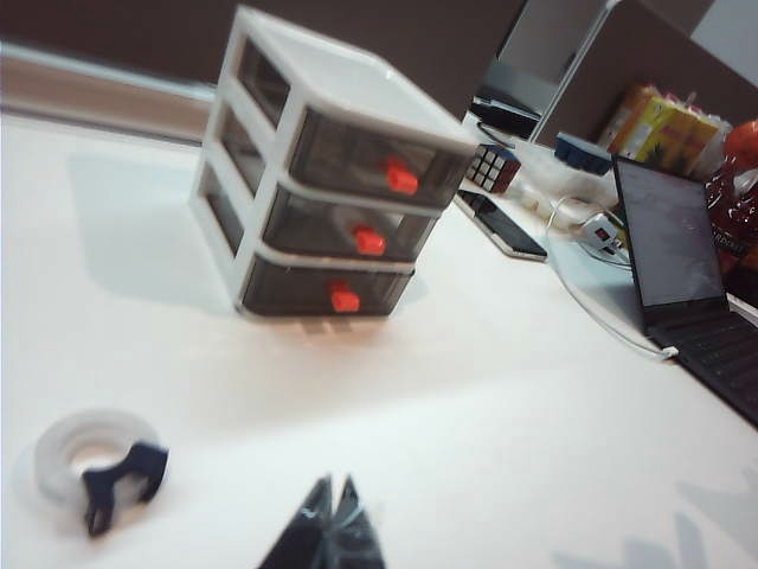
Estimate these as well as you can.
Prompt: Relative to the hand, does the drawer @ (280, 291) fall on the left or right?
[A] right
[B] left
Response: B

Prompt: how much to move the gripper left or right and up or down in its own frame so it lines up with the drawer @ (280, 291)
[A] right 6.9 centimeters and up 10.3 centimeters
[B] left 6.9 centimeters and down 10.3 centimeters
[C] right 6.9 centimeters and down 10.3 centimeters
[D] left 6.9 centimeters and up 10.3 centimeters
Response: B

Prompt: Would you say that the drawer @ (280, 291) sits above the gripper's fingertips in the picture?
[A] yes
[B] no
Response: A

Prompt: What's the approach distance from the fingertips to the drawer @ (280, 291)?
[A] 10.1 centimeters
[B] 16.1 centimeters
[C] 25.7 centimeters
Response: C

